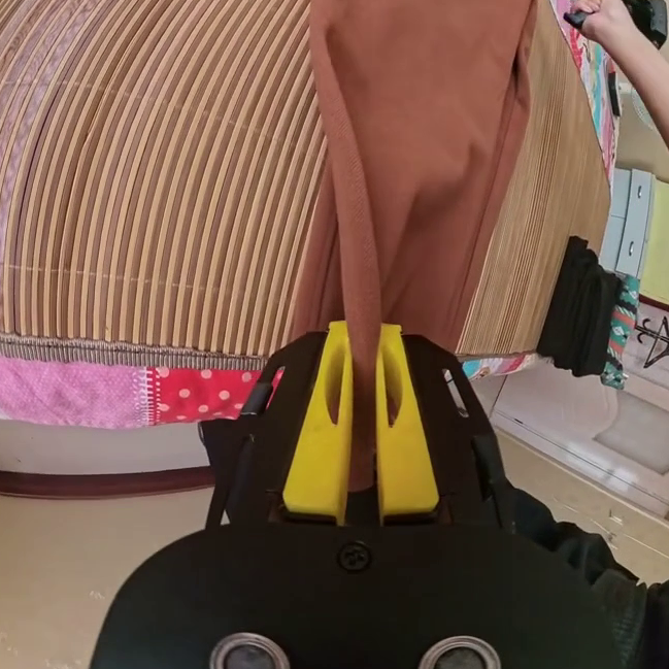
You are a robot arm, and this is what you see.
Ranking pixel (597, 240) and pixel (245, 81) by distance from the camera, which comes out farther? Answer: pixel (597, 240)
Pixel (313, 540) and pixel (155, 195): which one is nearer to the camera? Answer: pixel (313, 540)
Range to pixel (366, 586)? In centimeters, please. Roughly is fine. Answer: 4 cm
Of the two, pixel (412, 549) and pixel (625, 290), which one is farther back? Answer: pixel (625, 290)
